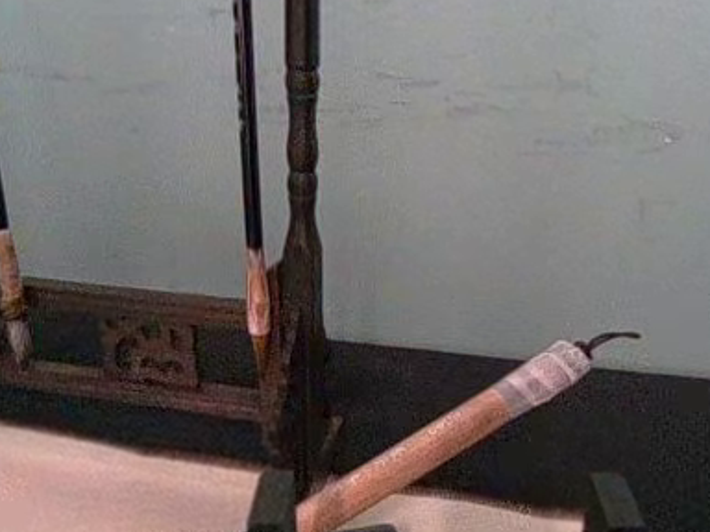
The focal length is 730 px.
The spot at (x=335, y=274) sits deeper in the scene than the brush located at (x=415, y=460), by 26.7 centimeters.
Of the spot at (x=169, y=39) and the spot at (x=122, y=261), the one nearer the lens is the spot at (x=169, y=39).
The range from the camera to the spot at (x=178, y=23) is 47.5 centimeters.
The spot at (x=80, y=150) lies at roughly 53.3 centimeters from the camera.
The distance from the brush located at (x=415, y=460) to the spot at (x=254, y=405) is 11.2 centimeters.
